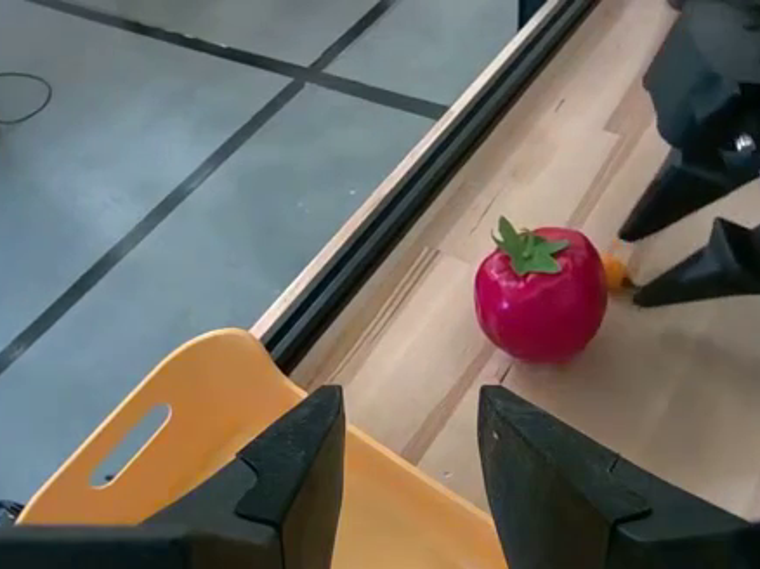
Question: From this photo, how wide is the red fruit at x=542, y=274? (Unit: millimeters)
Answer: Around 62 millimetres across.

